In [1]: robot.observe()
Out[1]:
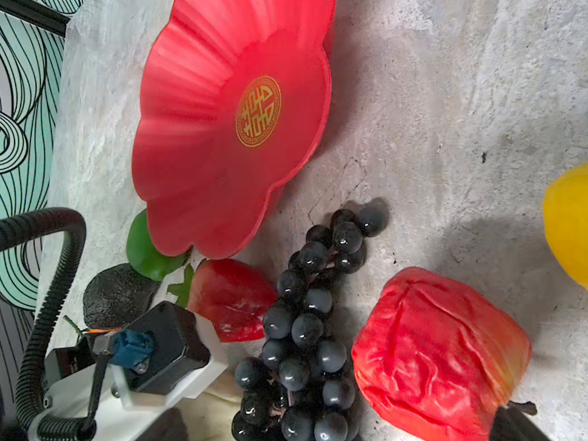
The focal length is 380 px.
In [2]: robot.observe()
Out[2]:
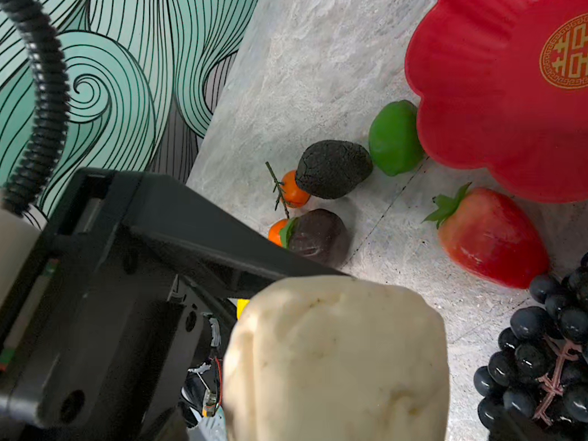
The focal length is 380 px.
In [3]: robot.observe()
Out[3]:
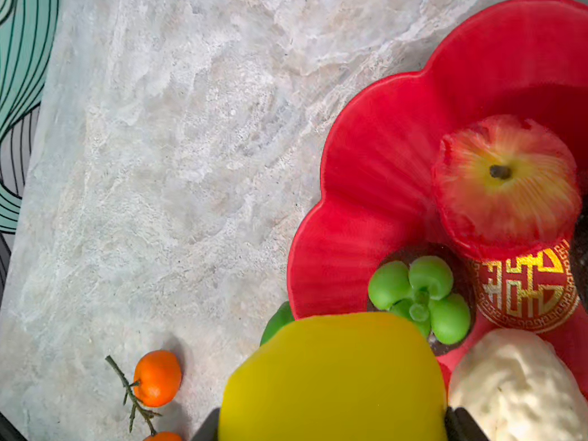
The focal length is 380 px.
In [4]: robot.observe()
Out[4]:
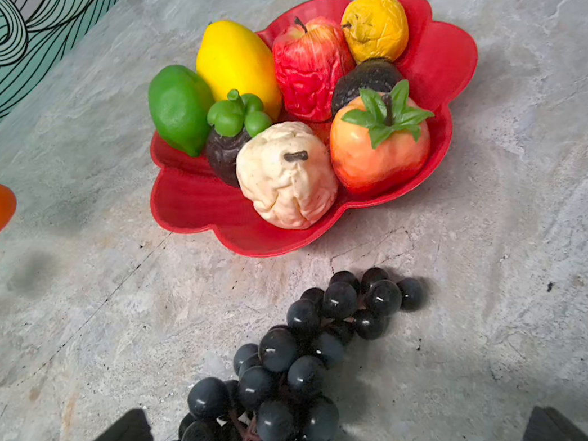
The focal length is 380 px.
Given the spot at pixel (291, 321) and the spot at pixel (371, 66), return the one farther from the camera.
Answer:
spot at pixel (371, 66)
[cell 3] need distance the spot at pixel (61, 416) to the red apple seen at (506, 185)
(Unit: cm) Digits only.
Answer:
50.2
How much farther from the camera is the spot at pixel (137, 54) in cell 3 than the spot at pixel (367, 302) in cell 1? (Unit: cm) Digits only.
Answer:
17.9
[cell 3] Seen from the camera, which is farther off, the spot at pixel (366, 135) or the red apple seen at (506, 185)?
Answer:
spot at pixel (366, 135)
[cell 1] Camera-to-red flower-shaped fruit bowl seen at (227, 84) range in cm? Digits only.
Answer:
37.6
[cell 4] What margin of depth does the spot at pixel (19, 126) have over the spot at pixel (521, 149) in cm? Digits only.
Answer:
36.4
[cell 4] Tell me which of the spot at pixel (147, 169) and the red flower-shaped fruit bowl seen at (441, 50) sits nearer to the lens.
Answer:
red flower-shaped fruit bowl seen at (441, 50)
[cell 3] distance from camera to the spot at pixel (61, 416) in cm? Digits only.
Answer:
45.2
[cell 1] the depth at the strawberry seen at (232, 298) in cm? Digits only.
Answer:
27.4
